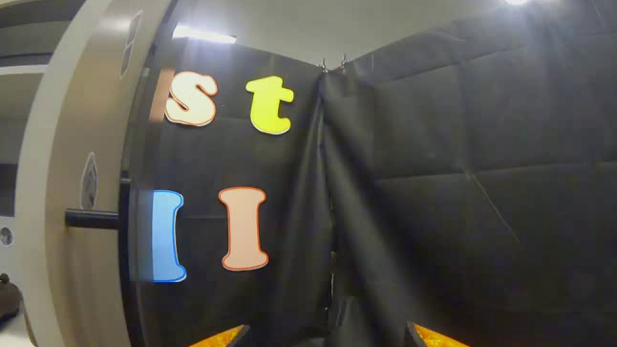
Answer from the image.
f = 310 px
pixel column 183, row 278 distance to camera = 0.935 meters.
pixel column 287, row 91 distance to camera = 1.323 meters.
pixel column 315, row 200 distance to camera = 1.217 meters.
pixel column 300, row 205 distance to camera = 1.222 meters.
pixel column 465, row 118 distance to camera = 0.723 meters.
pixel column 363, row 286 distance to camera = 0.959 meters.
